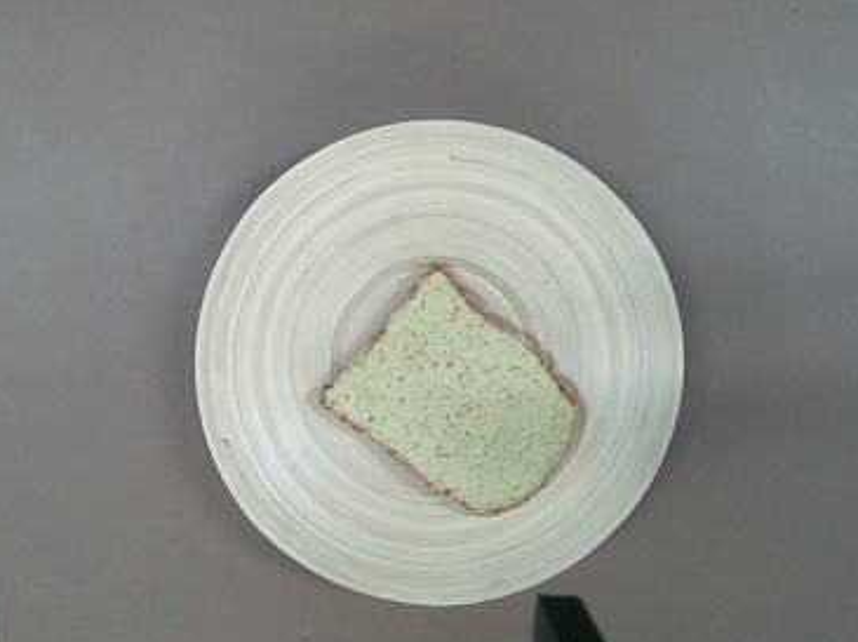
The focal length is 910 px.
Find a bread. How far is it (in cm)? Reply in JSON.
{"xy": [447, 386], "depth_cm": 57.9}
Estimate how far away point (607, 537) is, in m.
0.57
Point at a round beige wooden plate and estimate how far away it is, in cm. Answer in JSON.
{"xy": [532, 233], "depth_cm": 57.6}
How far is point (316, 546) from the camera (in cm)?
58.8
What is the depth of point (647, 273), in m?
0.56
